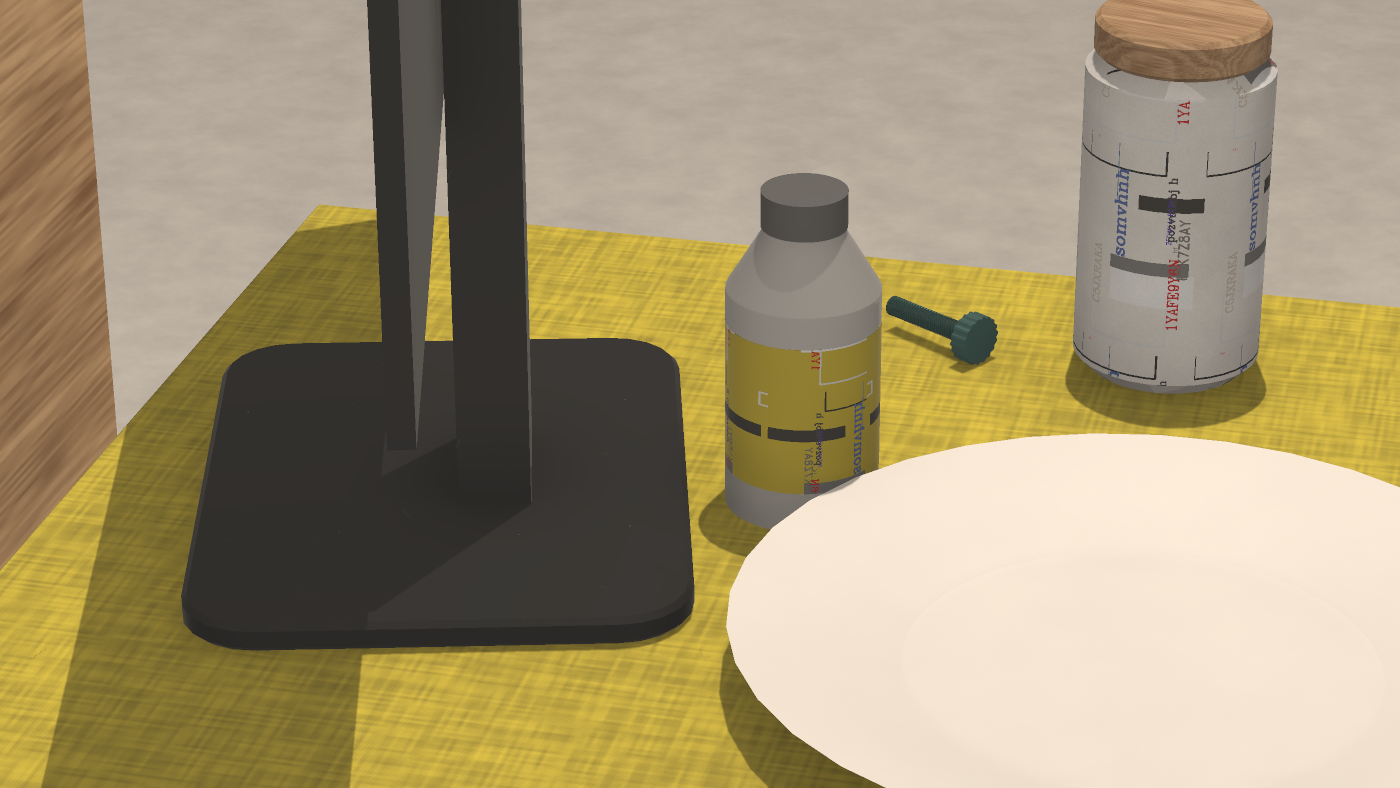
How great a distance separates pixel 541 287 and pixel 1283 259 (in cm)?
213.6

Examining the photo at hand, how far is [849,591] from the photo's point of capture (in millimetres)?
1223

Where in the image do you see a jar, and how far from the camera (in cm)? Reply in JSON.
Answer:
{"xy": [1174, 192], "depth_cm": 134.0}

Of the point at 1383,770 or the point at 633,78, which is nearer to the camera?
the point at 1383,770

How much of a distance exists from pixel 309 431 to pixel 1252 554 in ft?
1.112

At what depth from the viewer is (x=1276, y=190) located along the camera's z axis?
366.7cm

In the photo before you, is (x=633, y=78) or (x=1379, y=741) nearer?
(x=1379, y=741)

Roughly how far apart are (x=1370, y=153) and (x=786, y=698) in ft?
8.889

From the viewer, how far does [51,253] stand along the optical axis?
60.75 inches

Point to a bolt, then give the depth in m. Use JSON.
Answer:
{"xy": [962, 332], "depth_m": 1.396}

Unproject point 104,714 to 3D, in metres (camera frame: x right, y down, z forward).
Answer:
(-0.189, 0.101, 1.174)

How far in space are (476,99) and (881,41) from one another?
9.389 ft

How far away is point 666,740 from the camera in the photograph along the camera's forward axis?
45.63 inches

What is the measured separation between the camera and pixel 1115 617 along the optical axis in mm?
1220

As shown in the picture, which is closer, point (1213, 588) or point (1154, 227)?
point (1213, 588)

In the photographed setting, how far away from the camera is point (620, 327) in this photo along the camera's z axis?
1.437 metres

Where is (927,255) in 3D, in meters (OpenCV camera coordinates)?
(0.216, -0.132, 3.526)

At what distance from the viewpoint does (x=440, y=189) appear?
3.676 metres

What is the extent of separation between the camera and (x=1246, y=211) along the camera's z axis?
1.353m
